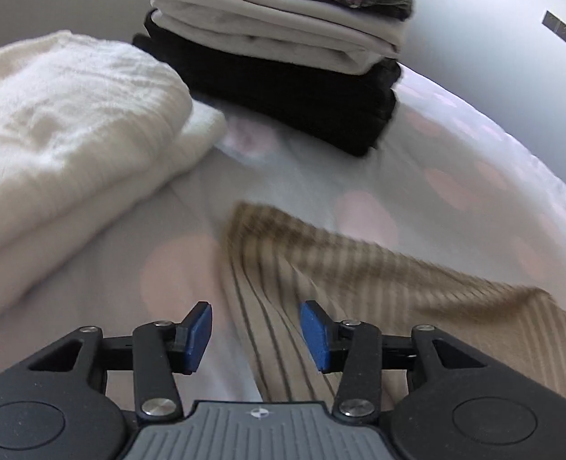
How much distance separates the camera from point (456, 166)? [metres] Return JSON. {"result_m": 0.458}
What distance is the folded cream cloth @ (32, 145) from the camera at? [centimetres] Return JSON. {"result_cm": 16.1}
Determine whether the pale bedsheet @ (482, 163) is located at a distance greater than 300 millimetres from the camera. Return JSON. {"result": true}
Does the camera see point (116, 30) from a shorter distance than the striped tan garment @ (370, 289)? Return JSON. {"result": false}
